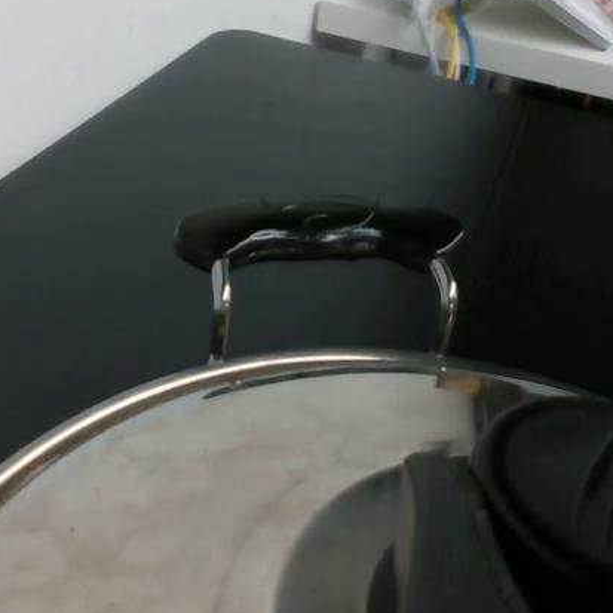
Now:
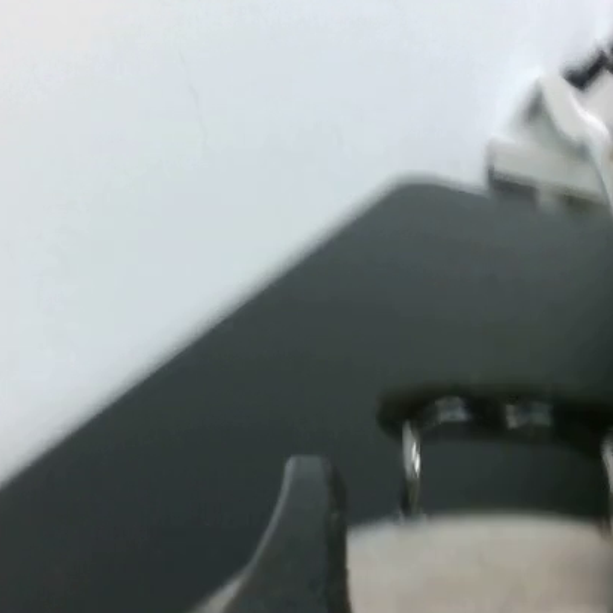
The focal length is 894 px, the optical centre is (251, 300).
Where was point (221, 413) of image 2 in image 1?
[8, 275]
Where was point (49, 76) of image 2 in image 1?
out of view
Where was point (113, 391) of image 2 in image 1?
out of view
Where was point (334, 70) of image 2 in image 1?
out of view
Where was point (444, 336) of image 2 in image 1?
[260, 186]
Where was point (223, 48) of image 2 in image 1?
out of view
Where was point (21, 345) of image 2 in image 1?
out of view
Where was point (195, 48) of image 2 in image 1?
out of view
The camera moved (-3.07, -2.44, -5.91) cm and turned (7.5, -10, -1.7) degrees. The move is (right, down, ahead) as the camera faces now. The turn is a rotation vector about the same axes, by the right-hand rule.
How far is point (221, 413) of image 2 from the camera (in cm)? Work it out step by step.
Same point in image 1: (8, 275)
Lens distortion: small
Corrected for the turn = (8, 275) rotated by (-7.5, 10, 1.7) degrees = (168, 387)
Disparity in x = 168 - 221 = -53 px
Pixels from centre = 168 - 251 = -83 px
Depth = (focal length · move right - pixels from centre · move ahead) / disparity = (894 · (-3.07) - (-83) · (-5.91)) / (-53) = (-2744.58 - 490.53) / (-53) = -3235.11 / (-53) = 61.0 cm
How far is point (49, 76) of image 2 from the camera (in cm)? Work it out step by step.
Same point in image 1: out of view, so can't triangulate
Depth ≈ 46.5 cm
